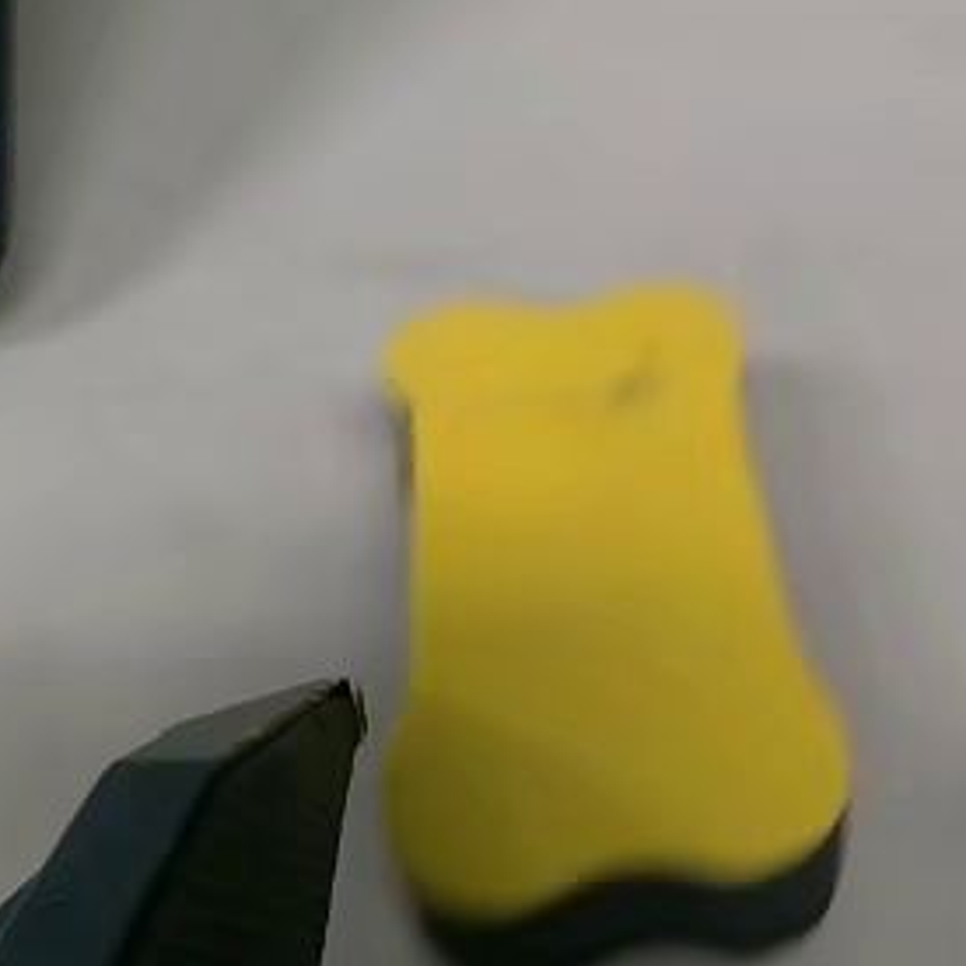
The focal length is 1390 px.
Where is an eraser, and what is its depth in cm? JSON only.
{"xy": [610, 621], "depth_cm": 11.4}
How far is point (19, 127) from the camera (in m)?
0.16
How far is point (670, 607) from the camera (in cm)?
11.5
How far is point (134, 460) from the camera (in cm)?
13.8
